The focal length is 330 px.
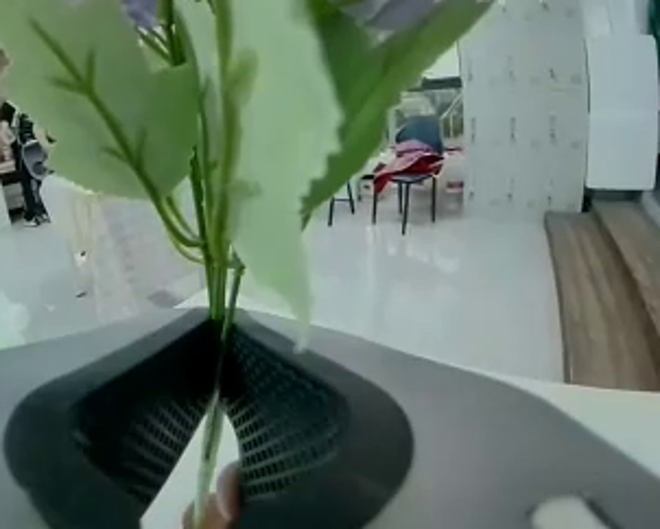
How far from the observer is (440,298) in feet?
5.969

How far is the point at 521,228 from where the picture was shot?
238.4 cm

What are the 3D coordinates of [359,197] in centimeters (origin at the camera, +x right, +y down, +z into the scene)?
(28.2, -59.5, 309.2)

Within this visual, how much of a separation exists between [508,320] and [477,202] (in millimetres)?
1207

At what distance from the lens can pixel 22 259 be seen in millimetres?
2035

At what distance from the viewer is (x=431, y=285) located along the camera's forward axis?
1923 millimetres

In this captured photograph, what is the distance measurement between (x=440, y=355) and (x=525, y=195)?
154.9cm

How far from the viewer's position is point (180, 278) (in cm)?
150.0

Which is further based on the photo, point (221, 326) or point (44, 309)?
point (44, 309)

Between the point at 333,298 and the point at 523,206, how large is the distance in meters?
1.611

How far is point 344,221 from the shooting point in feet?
8.953

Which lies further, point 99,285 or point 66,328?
point 66,328

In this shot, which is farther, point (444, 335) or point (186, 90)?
point (444, 335)

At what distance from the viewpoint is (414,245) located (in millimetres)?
2313

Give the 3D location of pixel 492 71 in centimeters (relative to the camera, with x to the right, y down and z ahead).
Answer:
(124.1, -125.2, 210.3)

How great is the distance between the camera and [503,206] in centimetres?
249.2

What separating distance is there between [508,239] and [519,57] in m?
1.224

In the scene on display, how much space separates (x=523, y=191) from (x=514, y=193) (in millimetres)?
65

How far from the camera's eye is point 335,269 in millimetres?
2112

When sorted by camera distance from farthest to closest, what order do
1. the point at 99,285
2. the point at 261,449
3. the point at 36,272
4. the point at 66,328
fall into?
1. the point at 36,272
2. the point at 66,328
3. the point at 99,285
4. the point at 261,449

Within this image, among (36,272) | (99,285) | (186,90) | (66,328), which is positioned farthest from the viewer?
(36,272)

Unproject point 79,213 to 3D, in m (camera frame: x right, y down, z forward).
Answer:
(-1.060, -0.161, 1.159)

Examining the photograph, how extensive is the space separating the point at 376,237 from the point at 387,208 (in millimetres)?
538
